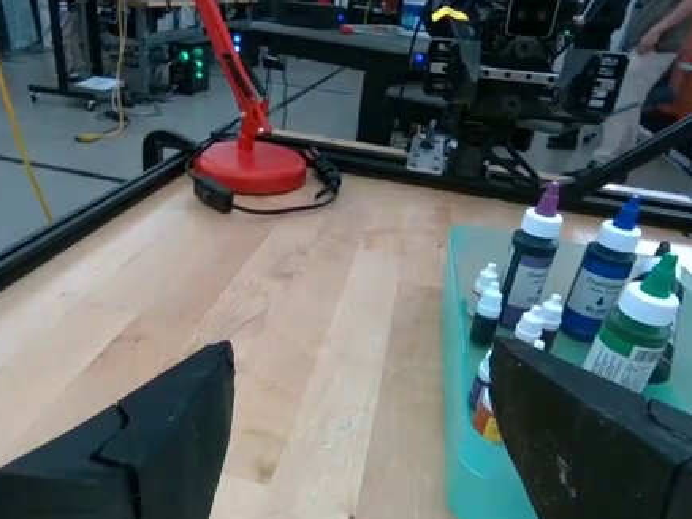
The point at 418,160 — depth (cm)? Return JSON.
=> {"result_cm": 75.2}
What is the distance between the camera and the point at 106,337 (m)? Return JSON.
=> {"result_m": 0.345}
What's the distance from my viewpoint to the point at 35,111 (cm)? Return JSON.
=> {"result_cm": 378.7}
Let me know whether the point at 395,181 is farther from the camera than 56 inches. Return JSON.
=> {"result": false}
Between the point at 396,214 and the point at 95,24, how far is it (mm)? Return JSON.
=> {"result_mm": 4546}
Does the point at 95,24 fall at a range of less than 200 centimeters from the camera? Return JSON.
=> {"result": false}
